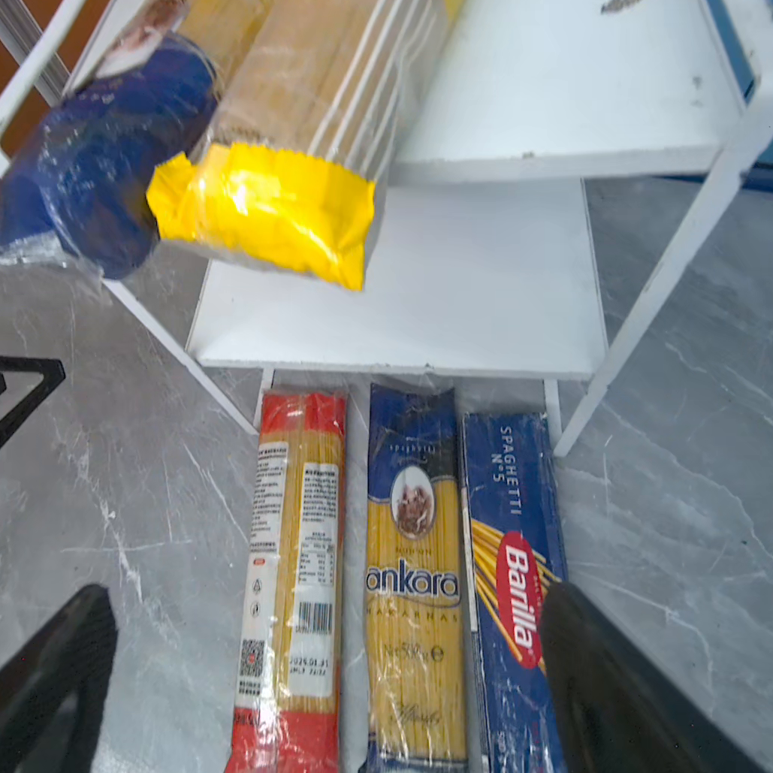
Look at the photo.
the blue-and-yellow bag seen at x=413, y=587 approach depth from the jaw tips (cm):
20.9
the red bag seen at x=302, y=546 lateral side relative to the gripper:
left
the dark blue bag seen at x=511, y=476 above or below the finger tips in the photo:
above
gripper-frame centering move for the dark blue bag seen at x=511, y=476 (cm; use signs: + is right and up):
[14.2, -20.4]
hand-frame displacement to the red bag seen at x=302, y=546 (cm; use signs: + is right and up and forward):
[-3.1, -26.1, 24.3]
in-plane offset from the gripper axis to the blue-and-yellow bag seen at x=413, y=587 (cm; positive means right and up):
[5.9, -26.4]
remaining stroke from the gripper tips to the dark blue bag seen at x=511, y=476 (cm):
26.1
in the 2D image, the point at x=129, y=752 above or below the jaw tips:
below
